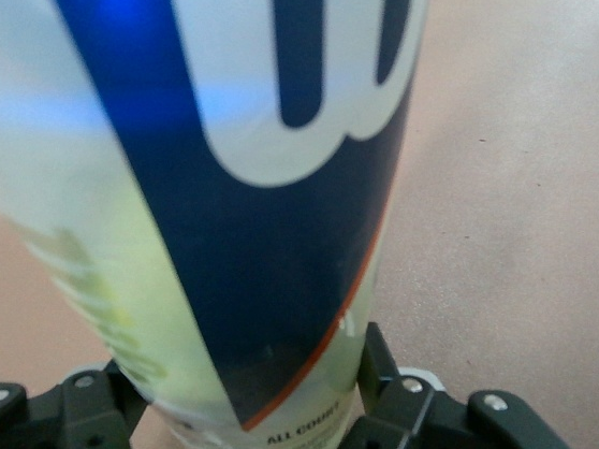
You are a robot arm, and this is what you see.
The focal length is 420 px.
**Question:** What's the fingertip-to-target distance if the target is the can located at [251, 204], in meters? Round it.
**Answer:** Something like 0.12 meters.

